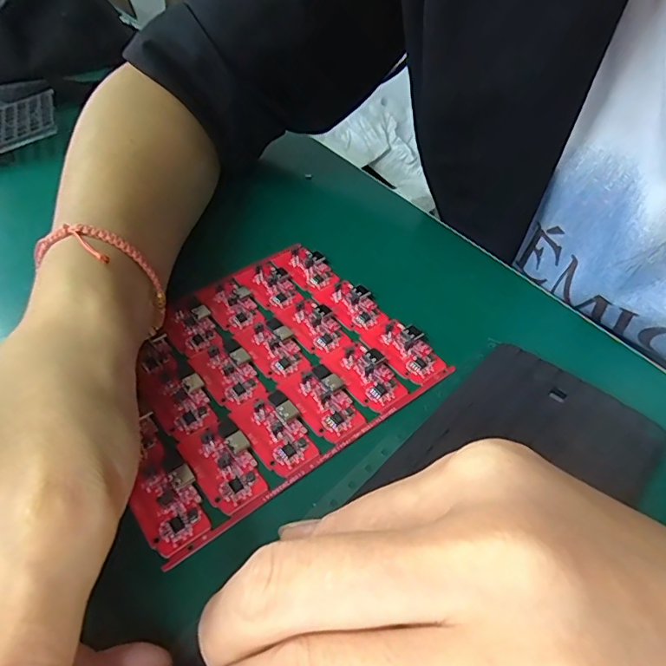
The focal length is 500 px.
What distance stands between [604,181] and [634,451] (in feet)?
0.363

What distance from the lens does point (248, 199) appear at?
0.314 m

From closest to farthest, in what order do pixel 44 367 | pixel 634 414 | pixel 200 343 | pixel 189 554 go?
pixel 44 367, pixel 189 554, pixel 634 414, pixel 200 343

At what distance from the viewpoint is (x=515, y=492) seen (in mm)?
96

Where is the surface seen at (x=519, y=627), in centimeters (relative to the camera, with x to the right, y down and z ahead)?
(3.0, 4.8, 8.0)

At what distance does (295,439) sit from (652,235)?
0.155m

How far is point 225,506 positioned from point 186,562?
0.021 meters

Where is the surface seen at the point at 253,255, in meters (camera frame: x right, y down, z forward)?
(-0.052, -0.051, 0.324)

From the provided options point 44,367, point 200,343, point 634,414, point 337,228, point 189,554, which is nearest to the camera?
point 44,367

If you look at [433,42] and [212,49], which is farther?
[212,49]

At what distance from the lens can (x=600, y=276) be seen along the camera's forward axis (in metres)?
0.217

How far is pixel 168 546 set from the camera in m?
0.158

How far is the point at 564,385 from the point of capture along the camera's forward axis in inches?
7.63

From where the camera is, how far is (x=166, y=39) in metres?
0.265

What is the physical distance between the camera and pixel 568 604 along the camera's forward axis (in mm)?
80

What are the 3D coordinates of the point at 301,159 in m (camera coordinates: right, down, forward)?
(-0.021, -0.112, 0.321)

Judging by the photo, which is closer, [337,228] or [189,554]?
[189,554]

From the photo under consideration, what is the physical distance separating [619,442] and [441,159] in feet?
0.451

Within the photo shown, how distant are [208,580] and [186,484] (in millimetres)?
33

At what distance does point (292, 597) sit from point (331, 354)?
0.418ft

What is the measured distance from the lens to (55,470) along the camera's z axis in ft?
0.347

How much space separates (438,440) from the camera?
0.589 ft

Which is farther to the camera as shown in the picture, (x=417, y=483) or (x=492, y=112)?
(x=492, y=112)
